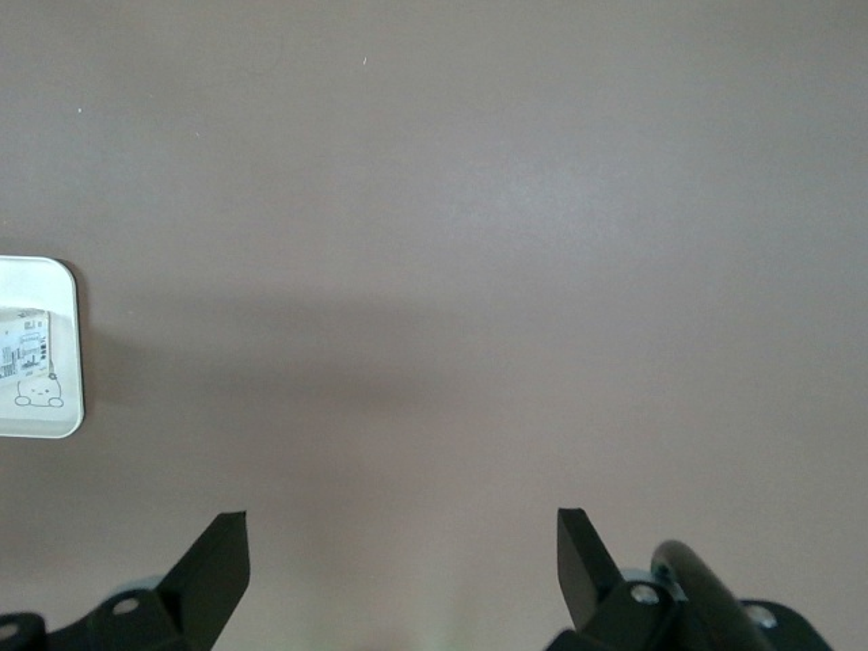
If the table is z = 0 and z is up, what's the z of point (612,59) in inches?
About 0.0 inches

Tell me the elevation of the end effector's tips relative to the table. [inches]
About 17.6 inches

